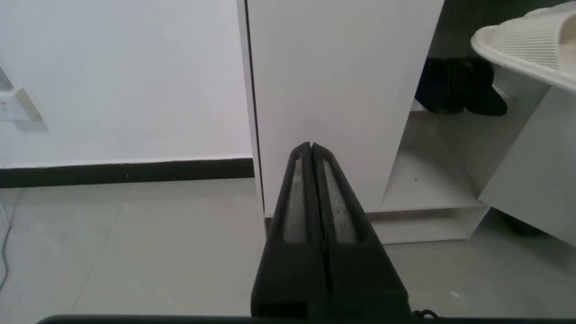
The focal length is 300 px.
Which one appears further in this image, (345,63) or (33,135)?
(33,135)

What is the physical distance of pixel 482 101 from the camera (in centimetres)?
48.2

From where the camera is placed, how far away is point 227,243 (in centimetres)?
67.8

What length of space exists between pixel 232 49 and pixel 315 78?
295mm

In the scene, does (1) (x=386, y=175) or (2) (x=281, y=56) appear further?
(1) (x=386, y=175)

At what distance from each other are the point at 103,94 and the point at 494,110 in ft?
2.504

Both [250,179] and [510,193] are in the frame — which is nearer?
[510,193]

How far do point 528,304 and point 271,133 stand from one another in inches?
24.28

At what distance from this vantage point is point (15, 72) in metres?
0.609

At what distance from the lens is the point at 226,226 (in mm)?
713

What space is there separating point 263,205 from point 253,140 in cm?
15.0

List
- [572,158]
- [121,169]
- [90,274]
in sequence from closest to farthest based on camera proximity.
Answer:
1. [572,158]
2. [90,274]
3. [121,169]

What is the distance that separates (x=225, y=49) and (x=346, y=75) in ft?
1.055

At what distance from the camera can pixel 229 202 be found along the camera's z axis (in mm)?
765

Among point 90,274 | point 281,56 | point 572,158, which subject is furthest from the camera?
point 90,274

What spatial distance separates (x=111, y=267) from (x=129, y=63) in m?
0.438

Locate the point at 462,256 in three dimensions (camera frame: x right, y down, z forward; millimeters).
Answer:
(394, 204, 655)

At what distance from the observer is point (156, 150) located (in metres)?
0.760

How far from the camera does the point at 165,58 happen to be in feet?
1.986

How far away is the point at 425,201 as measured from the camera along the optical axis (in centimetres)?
59.8

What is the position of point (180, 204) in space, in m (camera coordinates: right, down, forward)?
(-0.271, 0.100, 0.759)

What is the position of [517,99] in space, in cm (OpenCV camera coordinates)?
(39.2, -11.2, 49.3)

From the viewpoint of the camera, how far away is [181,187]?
803 millimetres
